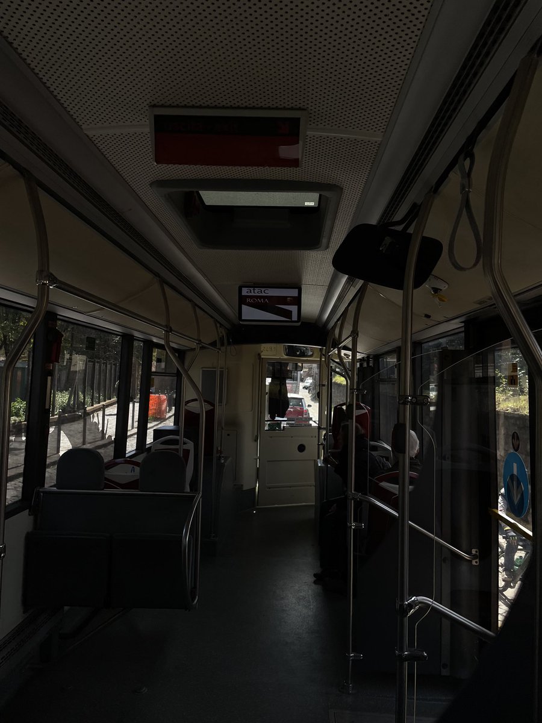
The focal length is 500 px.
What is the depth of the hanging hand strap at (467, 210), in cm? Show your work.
Endpoints: (465, 151), (464, 272)
Real size: about 34.1 cm
Size in the image = sqrt((465 - 464)^2 + (272 - 151)^2) = 121 px
Depth = focal length * real size / size in the image = 500 * 34.1 / 121 = 140.9 cm
